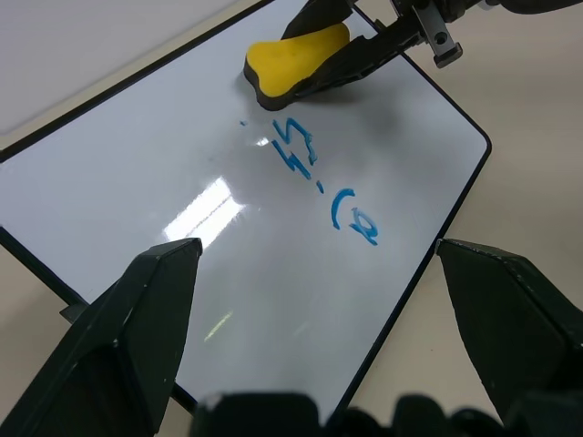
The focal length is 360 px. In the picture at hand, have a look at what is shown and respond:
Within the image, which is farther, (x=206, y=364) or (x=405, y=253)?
(x=405, y=253)

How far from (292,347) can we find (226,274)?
4.5 centimetres

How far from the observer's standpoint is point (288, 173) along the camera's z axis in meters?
0.193

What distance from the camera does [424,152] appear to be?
23.9 cm

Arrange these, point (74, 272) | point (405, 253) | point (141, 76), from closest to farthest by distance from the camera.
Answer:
point (74, 272) < point (141, 76) < point (405, 253)

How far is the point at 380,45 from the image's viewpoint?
0.606ft

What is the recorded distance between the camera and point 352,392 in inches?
6.48

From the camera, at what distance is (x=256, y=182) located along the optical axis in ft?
0.603

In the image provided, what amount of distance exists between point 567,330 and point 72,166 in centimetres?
17.5

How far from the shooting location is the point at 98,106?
16.7 centimetres

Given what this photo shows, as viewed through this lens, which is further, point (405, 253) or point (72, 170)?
point (405, 253)

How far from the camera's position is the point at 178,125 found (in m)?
0.179

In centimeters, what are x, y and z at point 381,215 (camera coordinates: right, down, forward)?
(5.2, -0.4, 20.7)

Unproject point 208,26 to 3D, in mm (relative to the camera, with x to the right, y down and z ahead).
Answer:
(-52, -124, 224)

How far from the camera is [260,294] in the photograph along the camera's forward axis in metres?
0.165

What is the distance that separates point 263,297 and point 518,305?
0.366ft

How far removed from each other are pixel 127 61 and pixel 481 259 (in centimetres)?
22.1

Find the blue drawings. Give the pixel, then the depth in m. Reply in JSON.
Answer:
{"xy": [319, 182], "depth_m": 0.199}
